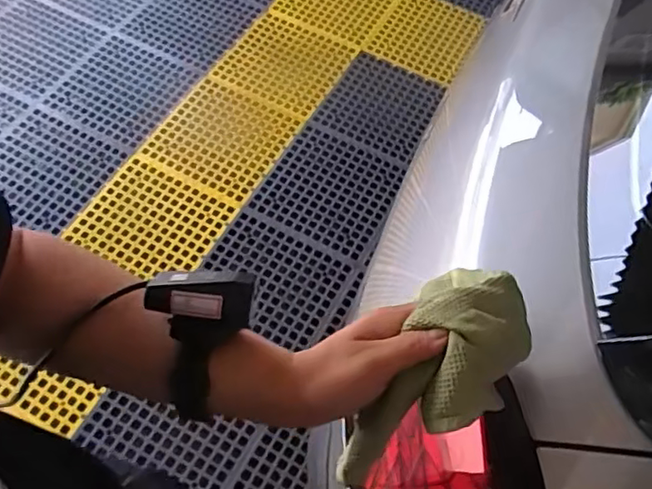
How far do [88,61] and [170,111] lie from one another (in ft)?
1.183

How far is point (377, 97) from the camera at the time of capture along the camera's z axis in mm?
2133

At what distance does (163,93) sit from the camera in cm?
205.2

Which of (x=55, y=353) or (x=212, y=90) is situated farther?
(x=212, y=90)

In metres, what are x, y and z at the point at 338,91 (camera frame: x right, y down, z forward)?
(0.045, -0.537, 2.127)

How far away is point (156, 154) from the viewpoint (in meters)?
1.899

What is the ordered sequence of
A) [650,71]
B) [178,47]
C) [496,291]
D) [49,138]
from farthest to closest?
[178,47] → [49,138] → [650,71] → [496,291]

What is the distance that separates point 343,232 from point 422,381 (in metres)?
1.425

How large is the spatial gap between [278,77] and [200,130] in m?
0.348

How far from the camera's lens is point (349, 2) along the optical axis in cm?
236.8

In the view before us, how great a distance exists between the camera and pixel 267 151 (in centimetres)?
193.6

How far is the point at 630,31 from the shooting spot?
107.6 centimetres

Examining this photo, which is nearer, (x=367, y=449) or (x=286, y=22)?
(x=367, y=449)

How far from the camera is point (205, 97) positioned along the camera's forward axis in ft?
6.792

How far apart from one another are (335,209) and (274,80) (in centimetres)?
56.6

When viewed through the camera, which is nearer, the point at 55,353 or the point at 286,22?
the point at 55,353

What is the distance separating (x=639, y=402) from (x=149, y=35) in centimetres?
206.6

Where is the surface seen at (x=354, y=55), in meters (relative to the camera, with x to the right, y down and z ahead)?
(0.106, -0.698, 2.234)

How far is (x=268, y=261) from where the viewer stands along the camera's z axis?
1.744 m

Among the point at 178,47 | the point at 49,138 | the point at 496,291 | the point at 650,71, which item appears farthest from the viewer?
the point at 178,47

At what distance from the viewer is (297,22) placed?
227.6cm

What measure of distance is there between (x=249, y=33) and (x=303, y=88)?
318 millimetres

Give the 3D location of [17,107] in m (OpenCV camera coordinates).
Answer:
(-1.012, -0.447, 1.976)
